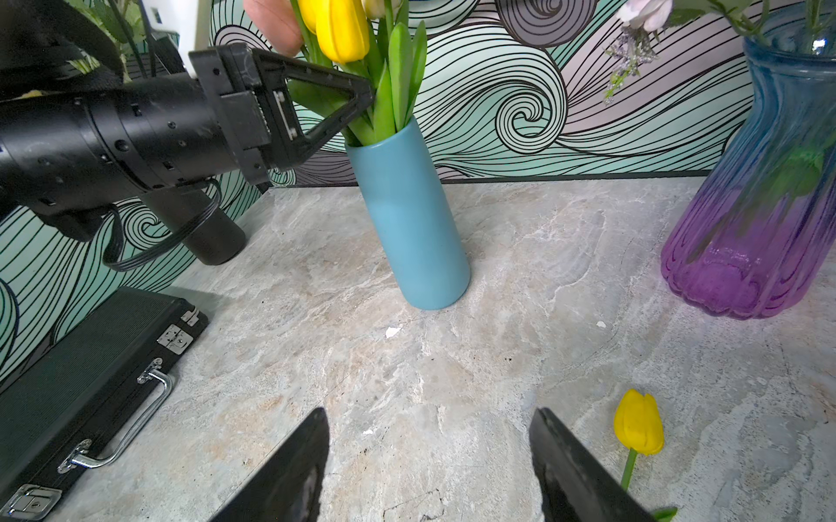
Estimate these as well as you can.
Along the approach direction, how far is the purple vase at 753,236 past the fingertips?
Approximately 161mm.
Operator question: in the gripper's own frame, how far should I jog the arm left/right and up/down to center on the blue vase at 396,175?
Left 29mm; up 32mm.
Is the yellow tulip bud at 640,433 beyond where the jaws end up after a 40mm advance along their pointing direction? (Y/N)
Y.
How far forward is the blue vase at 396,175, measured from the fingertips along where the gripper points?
Approximately 209mm.
